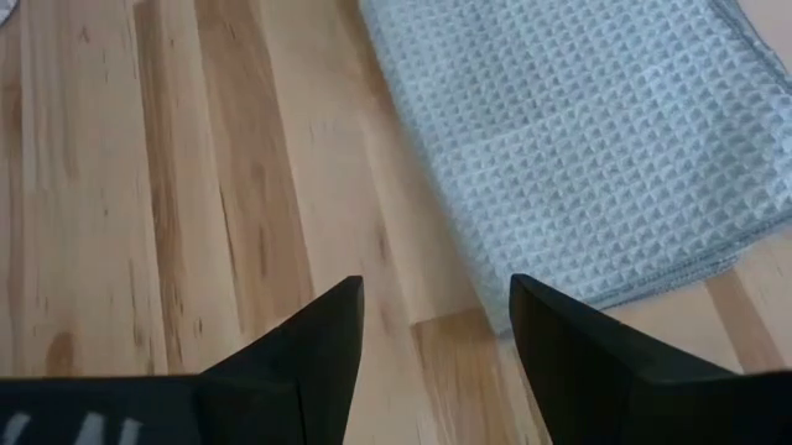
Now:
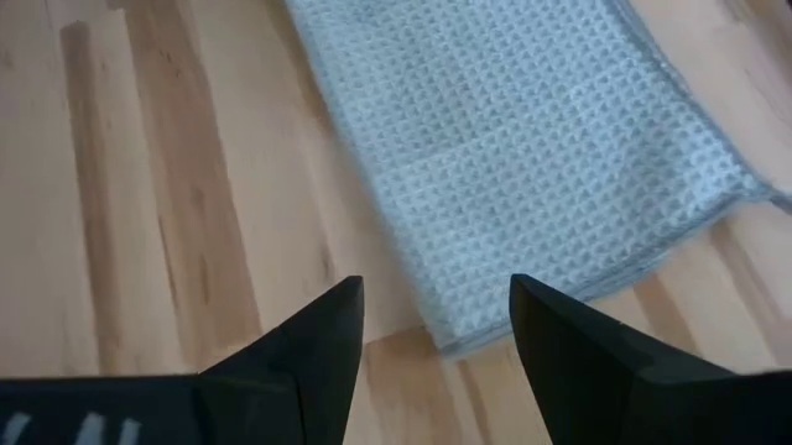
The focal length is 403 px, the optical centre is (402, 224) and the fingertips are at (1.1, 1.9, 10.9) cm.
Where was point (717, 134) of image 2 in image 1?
out of view
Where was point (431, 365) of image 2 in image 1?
[486, 348]
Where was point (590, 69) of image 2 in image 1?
[670, 48]
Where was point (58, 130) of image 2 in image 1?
[130, 101]
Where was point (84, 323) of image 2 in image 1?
[151, 288]
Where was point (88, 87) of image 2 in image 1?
[158, 61]
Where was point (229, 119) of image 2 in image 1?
[290, 95]
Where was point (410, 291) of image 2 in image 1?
[468, 273]
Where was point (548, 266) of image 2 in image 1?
[613, 255]
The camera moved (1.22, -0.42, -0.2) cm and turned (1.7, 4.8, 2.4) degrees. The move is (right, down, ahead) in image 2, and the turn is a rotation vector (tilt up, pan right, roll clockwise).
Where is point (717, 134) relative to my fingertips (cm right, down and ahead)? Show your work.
In image 1: out of view, so can't triangulate
Estimated depth: about 19.8 cm
Right of the camera: about 15.7 cm
Down from the camera: about -4.5 cm
Offset = (right, down, depth) - fingertips = (15.7, -4.5, 19.8) - (1.1, 1.9, 10.9) = (14.6, -6.4, 8.9) cm
If I closed now, would that point be between the fingertips? no
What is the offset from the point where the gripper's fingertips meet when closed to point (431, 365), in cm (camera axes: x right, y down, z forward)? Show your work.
In image 1: (486, 348)
Lens distortion: small
Corrected for the turn = (486, 348) rotated by (-1.7, -4.8, -2.4) degrees = (457, 356)
Disparity in x = 457 - 431 = 26 px
Pixels from centre = 457 - 402 = 55 px
Depth = (focal length * move right - pixels from centre * move ahead) / disparity = (403 * 1.22 - 55 * (-0.2)) / 26 = (491.66 - (-11)) / 26 = 502.66 / 26 = 19.3 cm
Right of the camera = (x - centre x) * depth / focal length = (431 - 402) * 19.3 / 403 = 1.4 cm
Down from the camera = (y - centre y) * depth / focal length = (365 - 224) * 19.3 / 403 = 6.8 cm
Offset = (right, down, depth) - fingertips = (1.4, 6.8, 19.3) - (1.1, 1.9, 10.9) = (0.3, 4.9, 8.4) cm
If I closed now, would that point be between the fingertips? no
